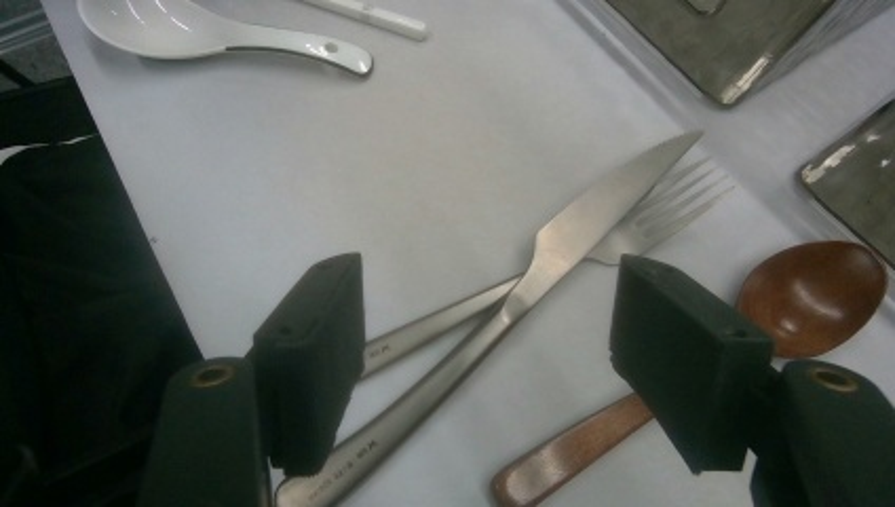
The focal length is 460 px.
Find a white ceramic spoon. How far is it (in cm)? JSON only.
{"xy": [159, 28], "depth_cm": 22.0}
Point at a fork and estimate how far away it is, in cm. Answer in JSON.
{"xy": [691, 186], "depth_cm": 21.5}
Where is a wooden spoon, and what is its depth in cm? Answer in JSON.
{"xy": [811, 292], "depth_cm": 18.3}
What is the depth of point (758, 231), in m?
0.209
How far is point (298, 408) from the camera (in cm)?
7.0
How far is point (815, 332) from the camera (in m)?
0.179
